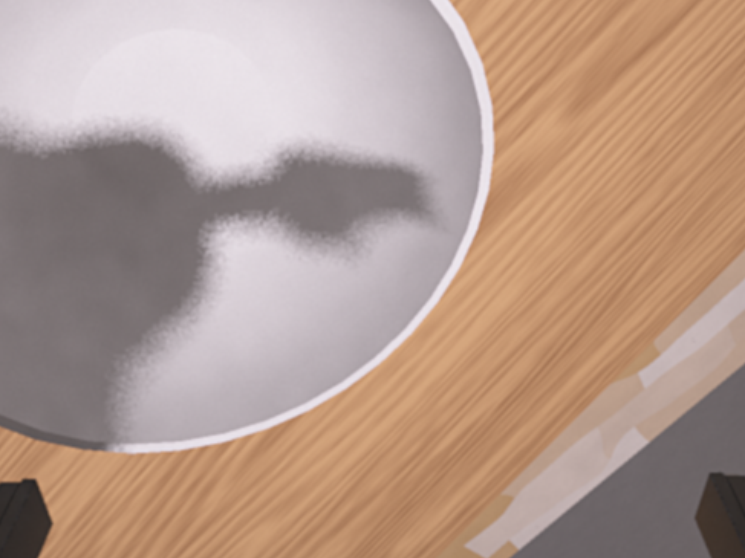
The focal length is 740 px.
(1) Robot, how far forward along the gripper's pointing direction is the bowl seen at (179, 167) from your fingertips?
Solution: ~0.116 metres.
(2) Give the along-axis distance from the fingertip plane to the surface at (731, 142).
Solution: ~0.215 metres.
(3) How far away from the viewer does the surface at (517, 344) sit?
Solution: ~0.330 metres.
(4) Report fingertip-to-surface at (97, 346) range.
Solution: ~0.117 metres.
